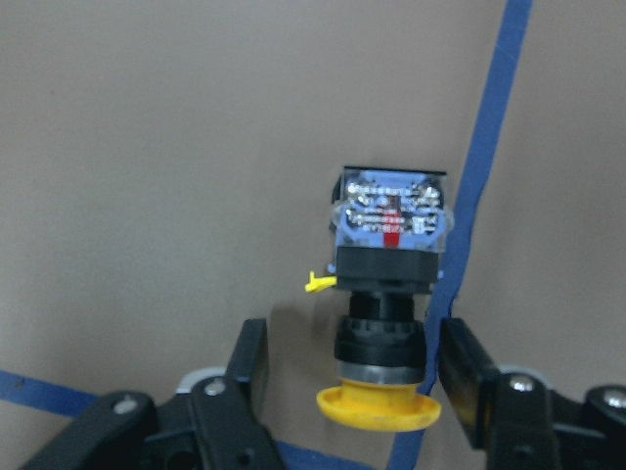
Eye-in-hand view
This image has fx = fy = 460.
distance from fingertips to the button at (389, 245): 4.1 cm
